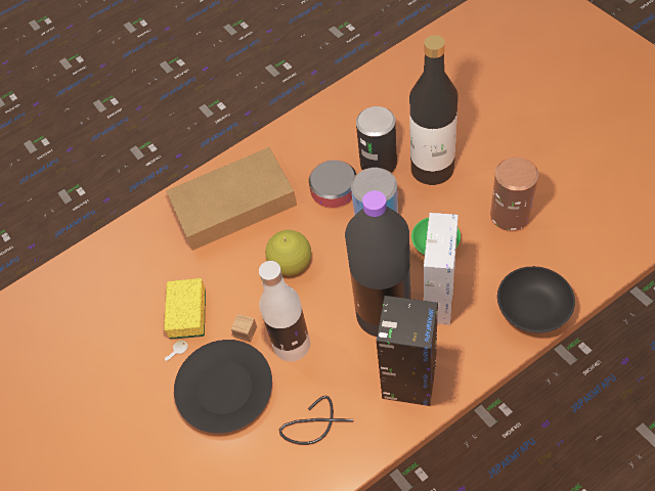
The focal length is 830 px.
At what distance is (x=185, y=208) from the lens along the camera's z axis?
4.710 ft

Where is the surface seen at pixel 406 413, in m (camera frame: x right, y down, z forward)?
(0.118, 0.251, 1.245)

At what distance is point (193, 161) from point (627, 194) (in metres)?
1.62

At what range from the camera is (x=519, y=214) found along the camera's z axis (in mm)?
1354

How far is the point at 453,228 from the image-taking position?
1.21 meters

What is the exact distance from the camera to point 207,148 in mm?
2739

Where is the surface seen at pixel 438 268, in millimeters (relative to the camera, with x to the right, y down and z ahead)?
(156, 32, 1177)

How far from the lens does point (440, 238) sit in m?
1.20

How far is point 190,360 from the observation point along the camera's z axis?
1.31m

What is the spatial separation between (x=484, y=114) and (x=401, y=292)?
0.48 m

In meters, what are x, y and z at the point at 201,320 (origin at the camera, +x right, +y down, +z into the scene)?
(-0.203, 0.121, 1.330)

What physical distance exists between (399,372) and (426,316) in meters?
0.11

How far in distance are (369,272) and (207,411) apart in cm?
34.8

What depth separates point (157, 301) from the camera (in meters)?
1.39

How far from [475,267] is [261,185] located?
39.0 centimetres

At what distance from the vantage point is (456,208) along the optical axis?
1.44 meters

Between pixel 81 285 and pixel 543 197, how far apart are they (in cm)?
80.6

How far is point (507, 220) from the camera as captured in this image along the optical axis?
1.37m
